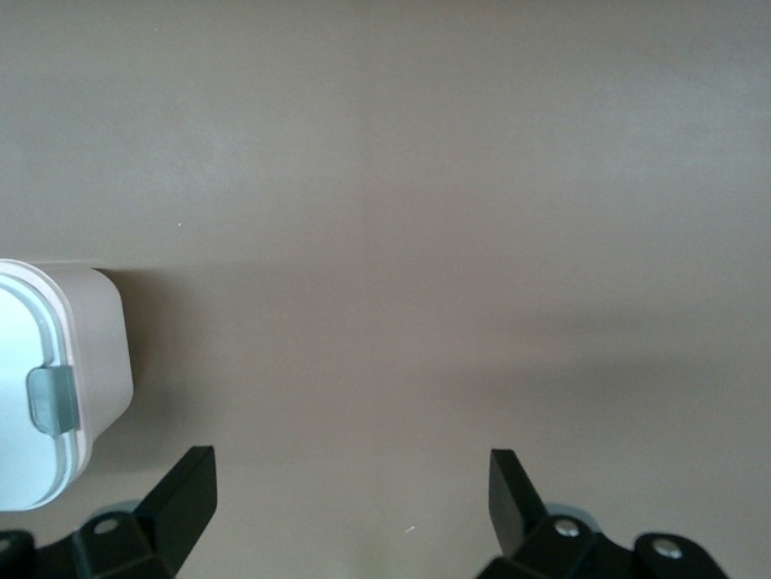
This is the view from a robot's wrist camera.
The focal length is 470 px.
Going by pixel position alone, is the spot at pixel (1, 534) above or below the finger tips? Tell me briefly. In the image, the spot at pixel (1, 534) is below the finger tips.
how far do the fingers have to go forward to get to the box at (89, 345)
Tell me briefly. About 12.2 inches.
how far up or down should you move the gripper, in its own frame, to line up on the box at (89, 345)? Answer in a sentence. You'd move 1.2 inches down.
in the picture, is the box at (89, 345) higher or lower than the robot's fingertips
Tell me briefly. In the picture, the box at (89, 345) appears higher than the robot's fingertips.
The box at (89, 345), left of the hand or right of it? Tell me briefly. From what I can see, left.
